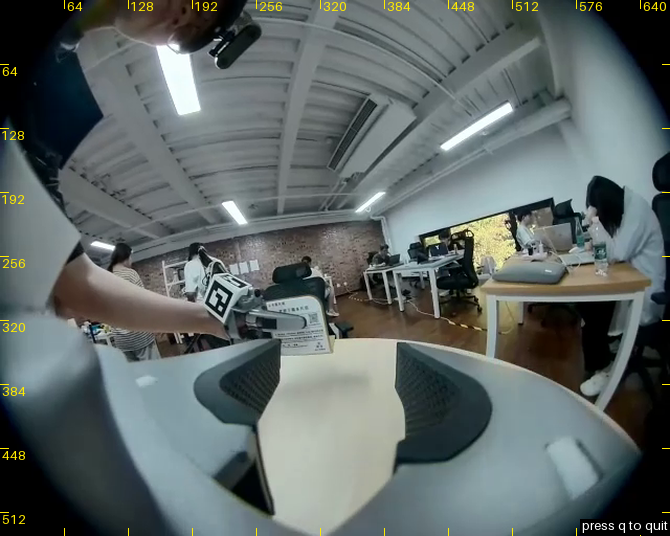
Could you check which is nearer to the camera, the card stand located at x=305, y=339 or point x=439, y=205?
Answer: the card stand located at x=305, y=339
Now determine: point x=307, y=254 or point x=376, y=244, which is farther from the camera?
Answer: point x=376, y=244
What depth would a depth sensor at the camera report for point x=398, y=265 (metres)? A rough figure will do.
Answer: about 3.2 meters
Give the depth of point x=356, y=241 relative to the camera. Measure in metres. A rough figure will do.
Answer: about 5.0 meters
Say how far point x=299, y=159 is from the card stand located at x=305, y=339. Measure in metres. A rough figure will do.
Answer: about 2.9 meters
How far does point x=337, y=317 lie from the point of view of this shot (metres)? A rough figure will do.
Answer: about 3.0 meters
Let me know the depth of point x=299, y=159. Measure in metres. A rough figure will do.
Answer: about 2.4 meters
